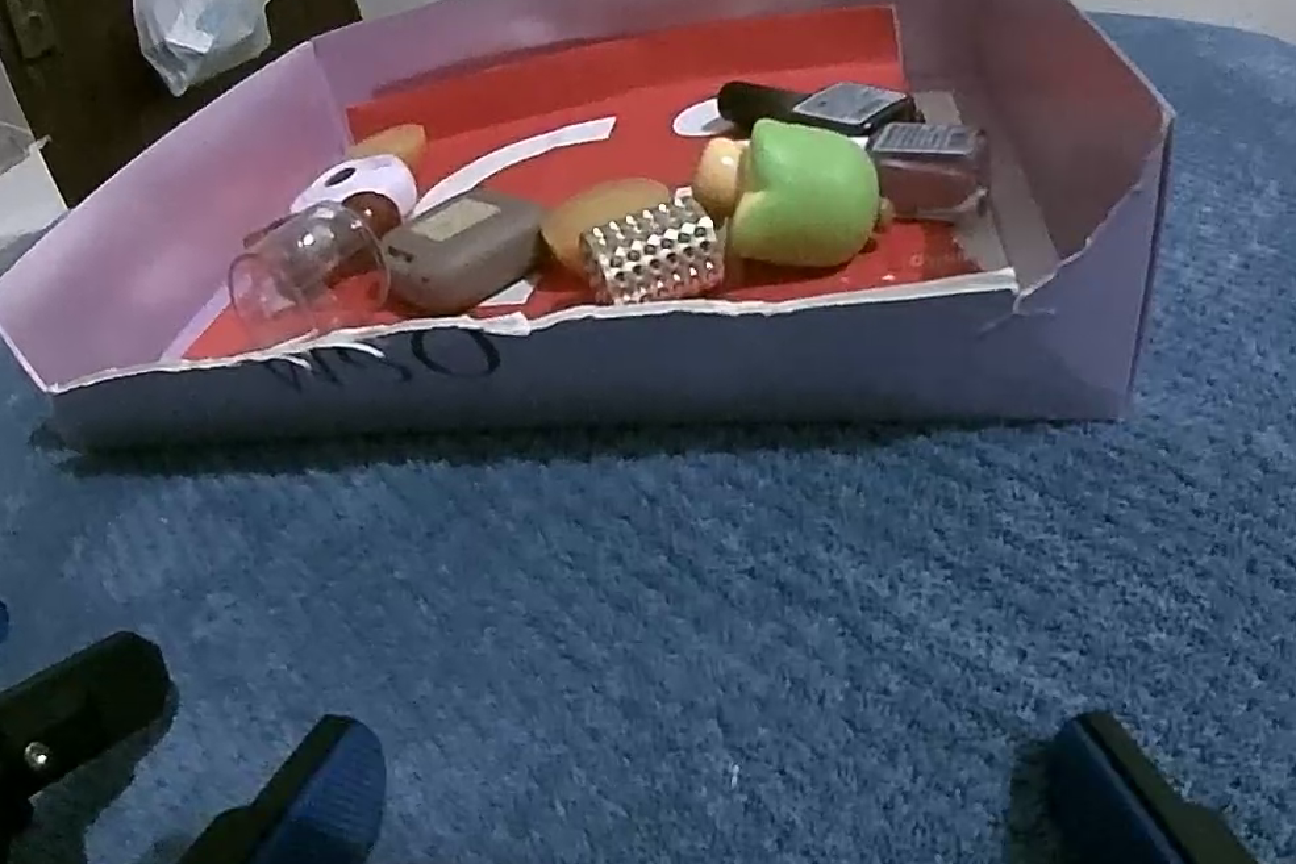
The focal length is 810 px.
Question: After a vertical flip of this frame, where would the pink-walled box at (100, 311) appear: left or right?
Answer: Left

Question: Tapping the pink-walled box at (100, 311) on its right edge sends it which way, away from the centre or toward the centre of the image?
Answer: Away from the centre

